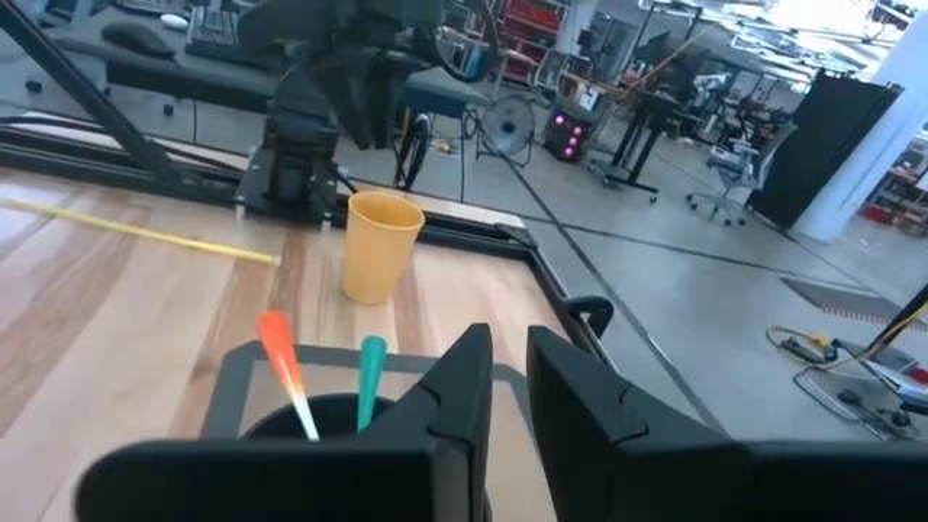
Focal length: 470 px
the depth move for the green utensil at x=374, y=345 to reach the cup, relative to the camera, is farther
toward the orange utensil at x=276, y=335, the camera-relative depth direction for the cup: closer
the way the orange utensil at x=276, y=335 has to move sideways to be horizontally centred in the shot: right.
